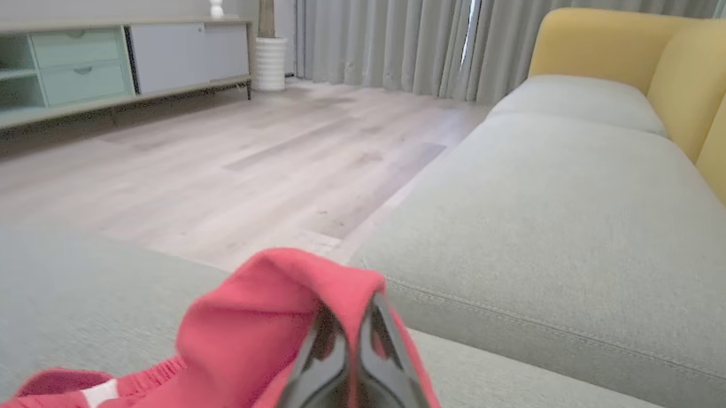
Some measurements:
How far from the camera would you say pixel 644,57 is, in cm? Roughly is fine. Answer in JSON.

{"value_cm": 224}

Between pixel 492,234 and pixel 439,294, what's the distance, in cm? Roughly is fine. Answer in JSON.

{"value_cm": 13}

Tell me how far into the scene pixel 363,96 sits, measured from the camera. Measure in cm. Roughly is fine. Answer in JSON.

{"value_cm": 344}

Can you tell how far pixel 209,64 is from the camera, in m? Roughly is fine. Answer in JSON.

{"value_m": 2.65}

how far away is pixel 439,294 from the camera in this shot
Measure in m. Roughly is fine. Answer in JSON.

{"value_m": 0.51}

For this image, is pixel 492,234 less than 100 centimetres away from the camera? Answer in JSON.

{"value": true}

